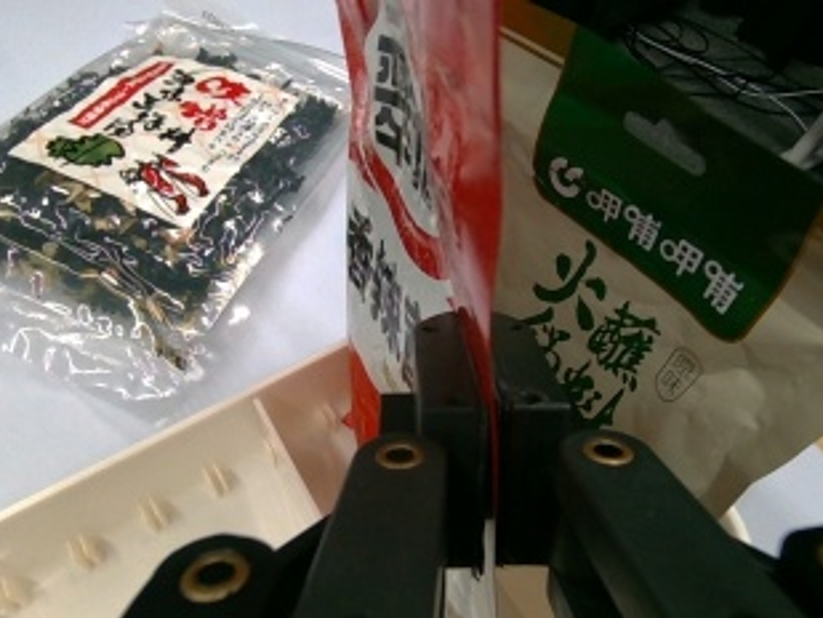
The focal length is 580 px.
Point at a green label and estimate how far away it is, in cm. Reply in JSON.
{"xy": [691, 201], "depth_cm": 13.3}
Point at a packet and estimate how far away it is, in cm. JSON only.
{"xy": [83, 246], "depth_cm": 26.7}
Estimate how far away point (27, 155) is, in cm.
28.5
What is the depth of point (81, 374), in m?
0.256
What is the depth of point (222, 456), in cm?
22.1
